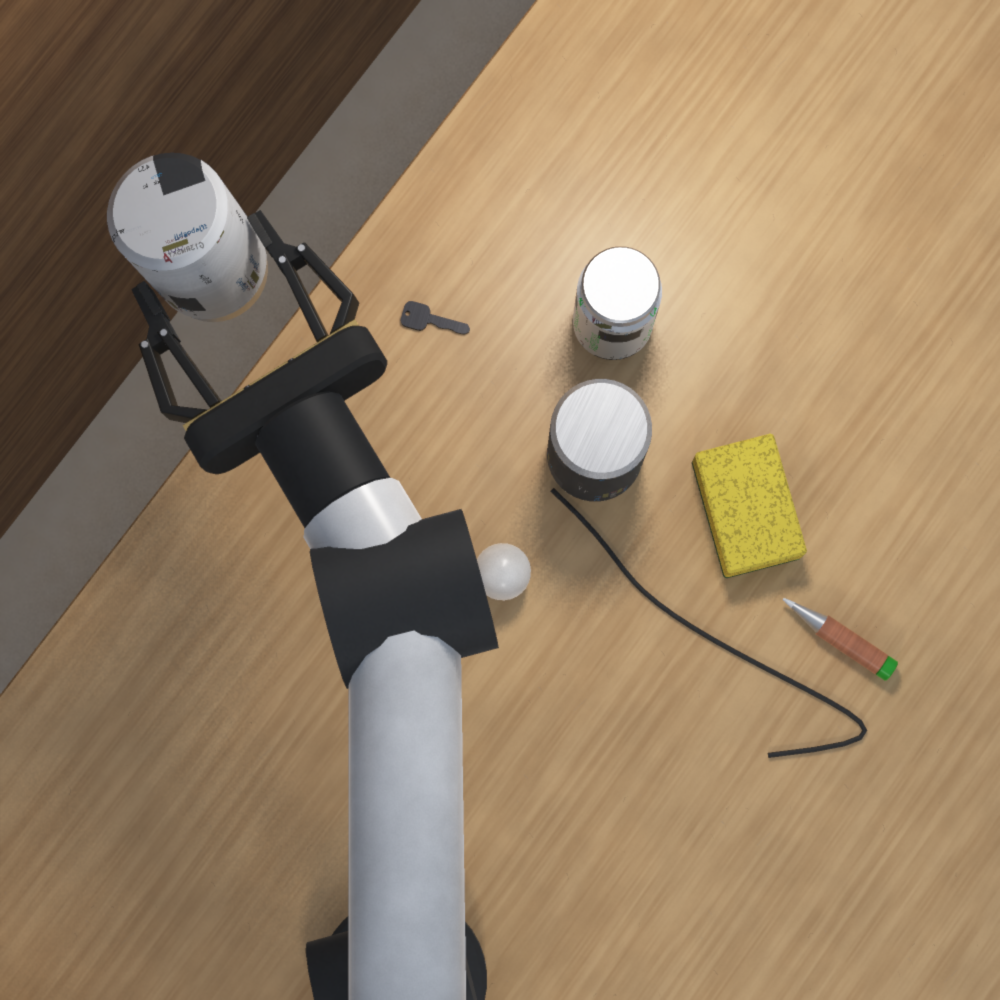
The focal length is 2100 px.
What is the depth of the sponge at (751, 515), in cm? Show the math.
Real span ≈ 9.7 cm
Opposite edges: (731, 443), (766, 567)
Span in pixels = √((766 − 731)² + (567 − 443)²) = 129 px
Distance = focal length × real span / span in pixels = 2100 × 9.7 / 129 = 157.9 cm
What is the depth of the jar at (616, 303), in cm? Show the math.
Real span ≈ 6.1 cm
Opposite edges: (576, 295), (657, 311)
Span in pixels = √((657 − 576)² + (311 − 295)²) = 83 px
Distance = focal length × real span / span in pixels = 2100 × 6.1 / 83 = 154.3 cm
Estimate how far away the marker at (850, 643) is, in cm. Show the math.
Real span ≈ 9.7 cm
Opposite edges: (784, 599), (892, 672)
Span in pixels = √((892 − 784)² + (672 − 599)²) = 130 px
Distance = focal length × real span / span in pixels = 2100 × 9.7 / 130 = 156.7 cm
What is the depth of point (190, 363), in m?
1.403
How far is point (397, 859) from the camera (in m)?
1.284
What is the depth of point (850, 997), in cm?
156.2
